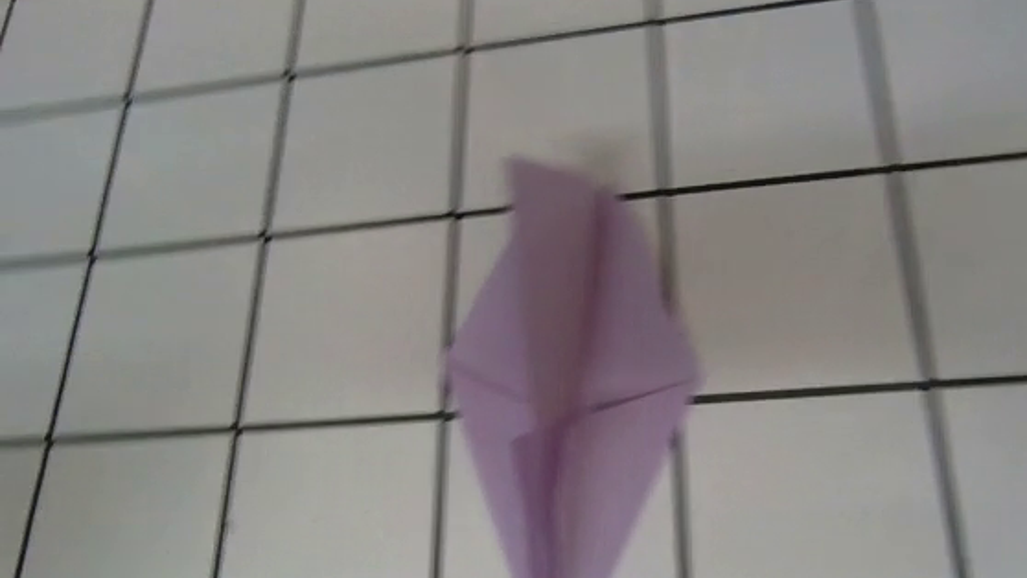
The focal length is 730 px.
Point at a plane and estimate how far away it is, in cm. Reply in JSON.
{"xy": [562, 448], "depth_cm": 29.0}
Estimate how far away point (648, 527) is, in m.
0.285
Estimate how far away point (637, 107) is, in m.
0.348
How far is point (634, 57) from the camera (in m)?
0.357
